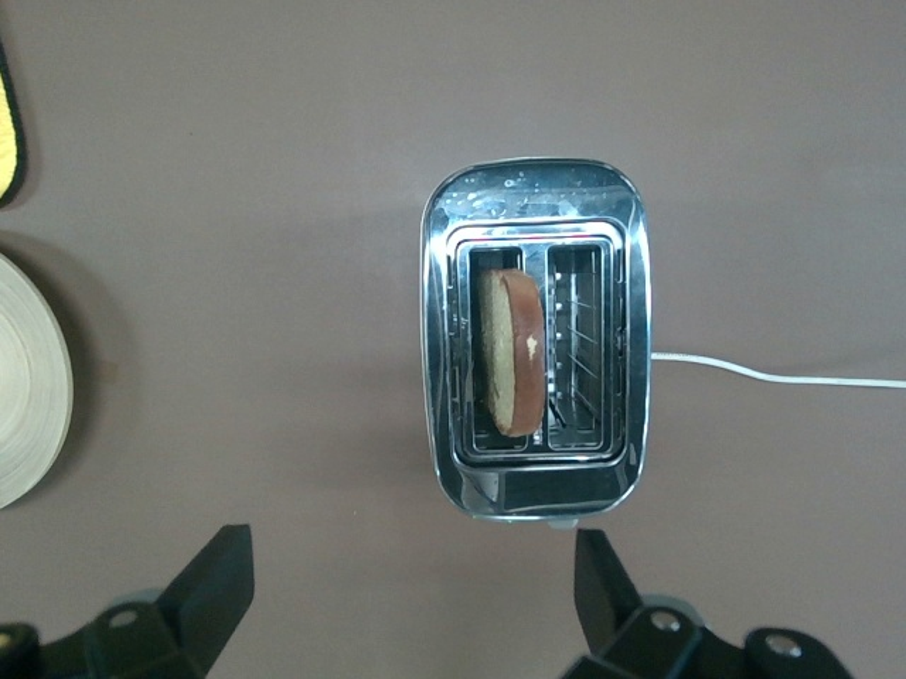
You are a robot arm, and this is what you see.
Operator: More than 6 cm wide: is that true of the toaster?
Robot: yes
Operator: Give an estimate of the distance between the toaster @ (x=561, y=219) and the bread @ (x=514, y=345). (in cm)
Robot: 9.6 cm
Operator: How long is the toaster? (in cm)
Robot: 24.6 cm
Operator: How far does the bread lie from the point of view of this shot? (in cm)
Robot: 31.7 cm
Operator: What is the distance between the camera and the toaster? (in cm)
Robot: 35.5 cm
